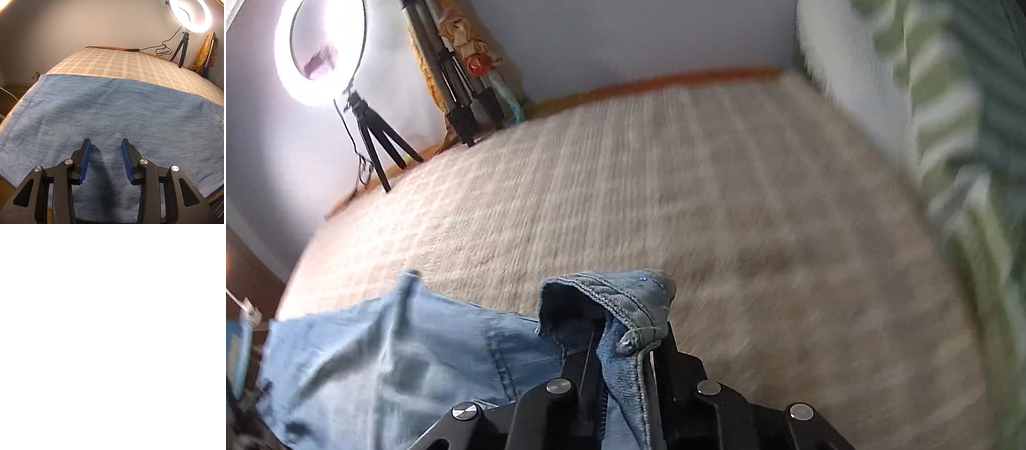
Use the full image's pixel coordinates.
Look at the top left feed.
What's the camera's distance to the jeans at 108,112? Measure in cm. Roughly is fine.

16 cm

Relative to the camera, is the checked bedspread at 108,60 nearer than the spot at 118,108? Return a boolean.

false

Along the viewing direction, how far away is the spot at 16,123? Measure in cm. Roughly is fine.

12 cm

